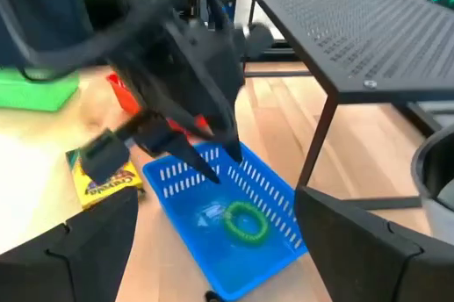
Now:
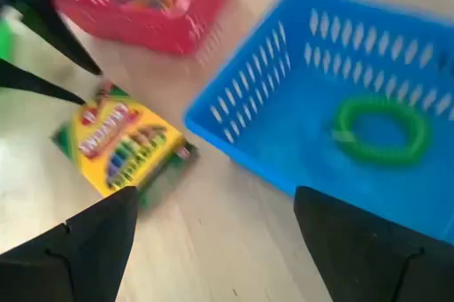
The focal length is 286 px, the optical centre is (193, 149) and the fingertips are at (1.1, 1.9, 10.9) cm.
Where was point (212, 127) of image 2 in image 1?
[157, 181]
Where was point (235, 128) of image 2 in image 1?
[171, 190]
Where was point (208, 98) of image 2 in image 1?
[161, 164]
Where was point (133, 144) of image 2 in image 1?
[113, 175]
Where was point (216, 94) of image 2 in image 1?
[166, 165]
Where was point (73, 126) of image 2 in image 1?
[80, 152]
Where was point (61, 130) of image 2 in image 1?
[73, 151]
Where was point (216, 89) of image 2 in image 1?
[167, 162]
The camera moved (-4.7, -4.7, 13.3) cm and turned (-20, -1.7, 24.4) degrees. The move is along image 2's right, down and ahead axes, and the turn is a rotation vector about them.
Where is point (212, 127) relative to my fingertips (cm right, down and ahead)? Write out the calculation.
Same point in image 1: (157, 181)
Lens distortion: small
With the camera's turn undone = (157, 181) rotated by (20, 1.7, -24.4) degrees = (160, 93)
Disparity in x = 160 - 212 = -52 px
Pixels from centre = 160 - 193 = -33 px
Depth = (focal length · move right - pixels from centre · move ahead) / disparity = (286 · (-4.7) - (-33) · 13.3) / (-52) = (-1344.2 - (-438.9)) / (-52) = -905.3 / (-52) = 17.4 cm
Right of the camera = (x - centre x) · depth / focal length = (212 - 193) · 17.4 / 286 = 1.2 cm
Down from the camera = (y - centre y) · depth / focal length = (127 - 149) · 17.4 / 286 = -1.3 cm
Offset = (right, down, depth) - fingertips = (1.2, -1.3, 17.4) - (1.1, 1.9, 10.9) = (0.1, -3.2, 6.5) cm
Is that point where the fingertips would close? no
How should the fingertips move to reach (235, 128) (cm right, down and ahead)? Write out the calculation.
Same point in image 1: (171, 190)
Lens distortion: small
With the camera's turn undone = (171, 190) rotated by (20, 1.7, -24.4) degrees = (177, 96)
Disparity in x = 177 - 235 = -58 px
Pixels from centre = 177 - 193 = -16 px
Depth = (focal length · move right - pixels from centre · move ahead) / disparity = (286 · (-4.7) - (-16) · 13.3) / (-58) = (-1344.2 - (-212.8)) / (-58) = -1131.4 / (-58) = 19.5 cm
Right of the camera = (x - centre x) · depth / focal length = (235 - 193) · 19.5 / 286 = 2.9 cm
Down from the camera = (y - centre y) · depth / focal length = (128 - 149) · 19.5 / 286 = -1.4 cm
Offset = (right, down, depth) - fingertips = (2.9, -1.4, 19.5) - (1.1, 1.9, 10.9) = (1.8, -3.3, 8.6) cm
Is that point where the fingertips would close? no
